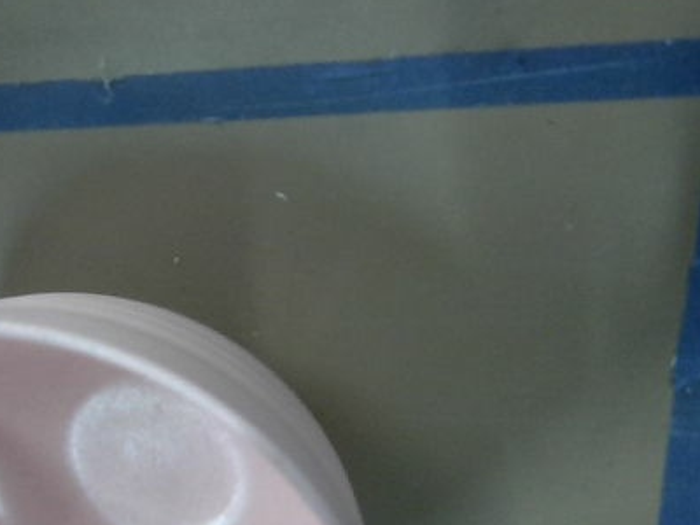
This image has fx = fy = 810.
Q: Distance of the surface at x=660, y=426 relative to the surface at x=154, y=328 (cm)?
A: roughly 10.5cm
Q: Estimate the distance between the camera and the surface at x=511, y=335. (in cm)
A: Roughly 16.8cm.
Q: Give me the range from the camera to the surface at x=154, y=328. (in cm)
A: The camera is 15.1cm from the surface at x=154, y=328.
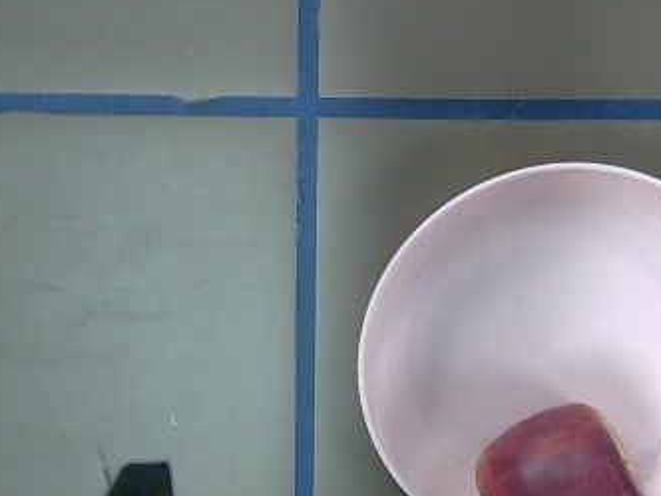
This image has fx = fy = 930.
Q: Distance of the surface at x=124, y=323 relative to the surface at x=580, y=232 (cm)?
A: roughly 23.0cm
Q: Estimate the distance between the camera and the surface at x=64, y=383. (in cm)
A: Roughly 48.2cm.
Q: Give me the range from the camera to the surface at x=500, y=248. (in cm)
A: The camera is 45.0cm from the surface at x=500, y=248.
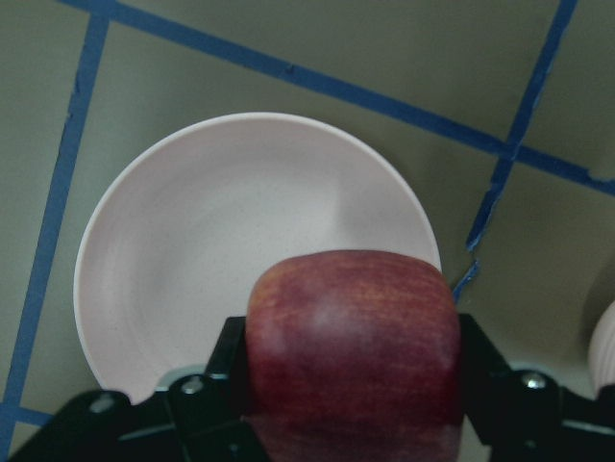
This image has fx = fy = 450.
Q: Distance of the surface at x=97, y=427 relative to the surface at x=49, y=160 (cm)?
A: roughly 20.0cm
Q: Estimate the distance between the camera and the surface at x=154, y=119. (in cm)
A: Roughly 24.6cm.
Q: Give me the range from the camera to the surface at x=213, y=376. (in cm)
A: The camera is 11.2cm from the surface at x=213, y=376.
